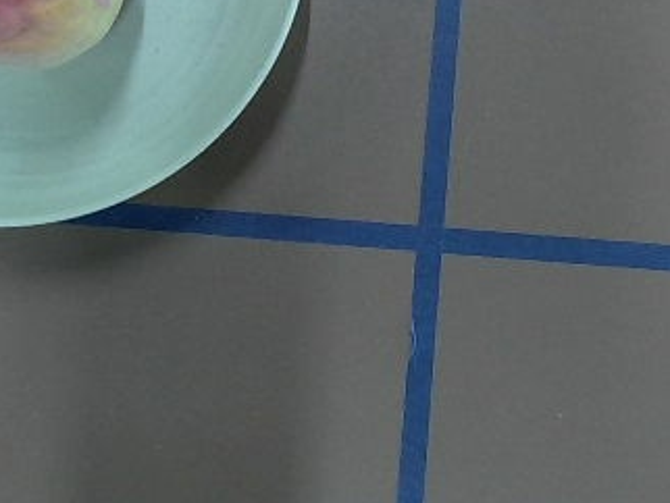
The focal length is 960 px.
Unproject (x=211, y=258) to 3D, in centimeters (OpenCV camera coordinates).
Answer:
(-5.0, 0.3, 38.6)

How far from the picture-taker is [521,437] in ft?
1.251

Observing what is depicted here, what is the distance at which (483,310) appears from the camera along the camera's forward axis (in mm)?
383

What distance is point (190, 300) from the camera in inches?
15.17

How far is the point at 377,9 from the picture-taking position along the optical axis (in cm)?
38.8

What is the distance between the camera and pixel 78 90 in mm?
384

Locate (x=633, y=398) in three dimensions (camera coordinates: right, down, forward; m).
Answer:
(0.116, 0.057, 0.381)

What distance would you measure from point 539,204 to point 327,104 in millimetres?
94

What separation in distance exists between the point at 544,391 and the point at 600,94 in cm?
12.1

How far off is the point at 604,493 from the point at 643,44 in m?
0.178

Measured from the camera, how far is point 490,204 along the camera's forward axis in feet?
1.261

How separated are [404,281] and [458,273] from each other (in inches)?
0.85

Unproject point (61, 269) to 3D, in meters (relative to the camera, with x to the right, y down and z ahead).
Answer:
(-0.111, 0.007, 0.386)

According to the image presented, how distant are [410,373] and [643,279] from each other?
0.099 m

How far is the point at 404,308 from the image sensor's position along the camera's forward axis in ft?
1.259

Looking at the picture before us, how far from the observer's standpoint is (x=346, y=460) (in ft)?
1.253

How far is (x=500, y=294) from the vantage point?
38.3cm

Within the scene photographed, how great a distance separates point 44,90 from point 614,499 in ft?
0.910
